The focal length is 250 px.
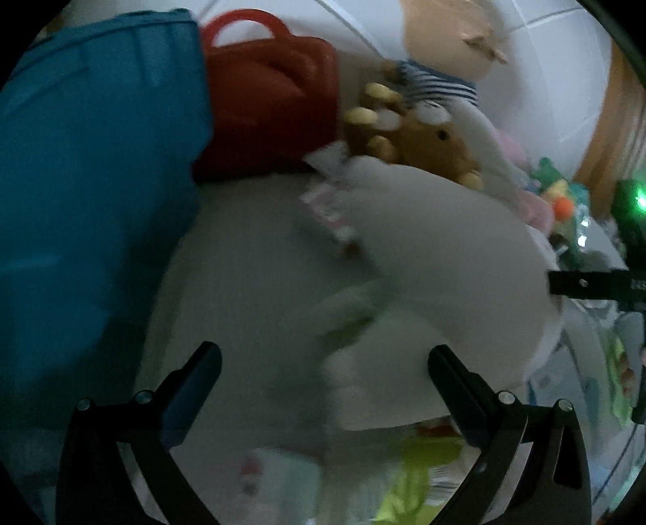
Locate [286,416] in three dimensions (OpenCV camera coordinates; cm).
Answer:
(-2.9, 11.9, 17.9)

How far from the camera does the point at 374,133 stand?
0.802 ft

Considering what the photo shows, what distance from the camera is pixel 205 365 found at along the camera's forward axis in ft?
0.310

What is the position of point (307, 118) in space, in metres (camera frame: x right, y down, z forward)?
(-0.020, -0.231, 0.320)

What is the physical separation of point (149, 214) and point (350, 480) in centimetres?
28.5

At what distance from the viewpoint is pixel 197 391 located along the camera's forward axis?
0.268 ft

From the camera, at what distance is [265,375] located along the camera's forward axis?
7.87 inches

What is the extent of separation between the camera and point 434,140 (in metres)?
0.226

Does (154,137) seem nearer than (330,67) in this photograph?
Yes

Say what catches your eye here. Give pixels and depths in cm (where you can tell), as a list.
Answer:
- blue container (93, 194)
- red plastic case (274, 105): 28.8 cm

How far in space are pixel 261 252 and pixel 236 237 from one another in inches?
1.73

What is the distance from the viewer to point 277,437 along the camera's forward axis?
0.553 ft

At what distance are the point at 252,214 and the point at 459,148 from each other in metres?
0.275

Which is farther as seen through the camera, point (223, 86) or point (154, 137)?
point (223, 86)

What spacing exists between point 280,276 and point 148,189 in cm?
16.1

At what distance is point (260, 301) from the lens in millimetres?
244

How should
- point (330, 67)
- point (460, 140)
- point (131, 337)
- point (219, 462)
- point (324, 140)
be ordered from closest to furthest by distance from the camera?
point (219, 462) → point (131, 337) → point (460, 140) → point (330, 67) → point (324, 140)

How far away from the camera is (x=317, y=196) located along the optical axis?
270 mm
